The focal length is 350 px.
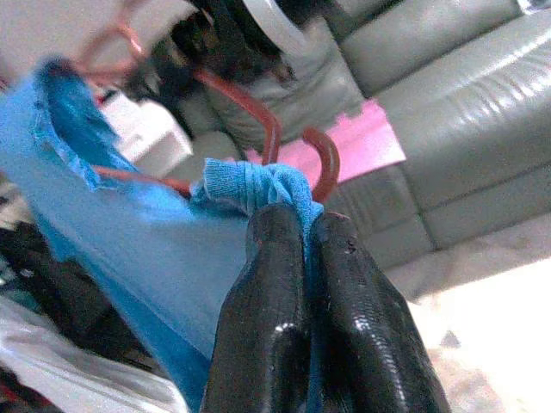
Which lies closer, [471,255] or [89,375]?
[89,375]

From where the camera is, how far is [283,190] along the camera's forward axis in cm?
10.3

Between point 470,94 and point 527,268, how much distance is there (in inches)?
17.91

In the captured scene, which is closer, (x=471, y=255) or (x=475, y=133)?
(x=475, y=133)

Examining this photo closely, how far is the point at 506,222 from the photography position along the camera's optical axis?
3.018ft

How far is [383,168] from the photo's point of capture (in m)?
0.813

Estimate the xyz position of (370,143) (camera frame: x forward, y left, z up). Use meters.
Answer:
(0.897, -0.240, 0.163)

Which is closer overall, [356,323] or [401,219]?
[356,323]

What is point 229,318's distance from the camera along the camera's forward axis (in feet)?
0.199

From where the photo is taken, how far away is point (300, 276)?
0.066m

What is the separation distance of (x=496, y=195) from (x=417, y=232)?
0.672 feet

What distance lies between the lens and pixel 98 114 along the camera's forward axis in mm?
266

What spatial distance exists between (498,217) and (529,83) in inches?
13.05

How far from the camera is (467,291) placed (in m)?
0.898

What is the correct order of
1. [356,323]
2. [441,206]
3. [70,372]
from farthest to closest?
[441,206] → [70,372] → [356,323]

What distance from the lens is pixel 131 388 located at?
2.504 ft

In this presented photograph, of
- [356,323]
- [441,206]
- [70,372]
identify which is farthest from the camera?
[441,206]

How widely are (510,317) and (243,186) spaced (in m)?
0.926

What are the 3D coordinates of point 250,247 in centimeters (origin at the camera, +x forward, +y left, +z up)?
(7.9, 0.6, -0.9)

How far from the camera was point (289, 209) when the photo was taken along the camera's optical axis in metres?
0.092

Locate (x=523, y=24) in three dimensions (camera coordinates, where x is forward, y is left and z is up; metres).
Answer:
(1.026, -0.727, 0.539)

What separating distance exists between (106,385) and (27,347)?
170 millimetres

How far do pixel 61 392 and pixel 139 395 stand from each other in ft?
0.494
